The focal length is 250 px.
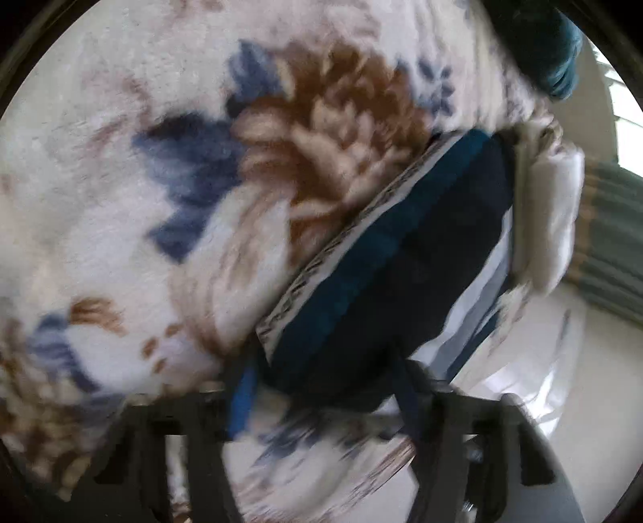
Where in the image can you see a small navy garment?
[386,258]

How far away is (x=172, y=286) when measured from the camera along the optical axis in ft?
0.31

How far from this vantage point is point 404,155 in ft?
0.52

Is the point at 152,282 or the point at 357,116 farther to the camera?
the point at 357,116

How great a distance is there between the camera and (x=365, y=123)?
128mm

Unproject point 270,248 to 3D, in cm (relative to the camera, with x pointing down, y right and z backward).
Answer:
(-1.3, -2.7, -11.9)

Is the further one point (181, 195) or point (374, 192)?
point (374, 192)

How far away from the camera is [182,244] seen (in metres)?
0.09

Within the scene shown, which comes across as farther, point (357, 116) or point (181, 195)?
point (357, 116)

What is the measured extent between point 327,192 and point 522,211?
0.34m

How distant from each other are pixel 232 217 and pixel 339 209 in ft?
0.21

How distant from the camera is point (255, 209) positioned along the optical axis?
0.11m

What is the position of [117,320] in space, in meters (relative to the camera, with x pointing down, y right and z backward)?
(0.021, -0.095, -0.080)

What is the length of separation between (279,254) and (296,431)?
0.14 meters

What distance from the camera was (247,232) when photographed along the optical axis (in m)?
0.11

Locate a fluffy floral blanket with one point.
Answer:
(161, 161)

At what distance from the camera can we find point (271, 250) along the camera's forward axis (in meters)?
0.12

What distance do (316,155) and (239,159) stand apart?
0.138ft

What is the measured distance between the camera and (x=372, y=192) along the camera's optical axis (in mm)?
150
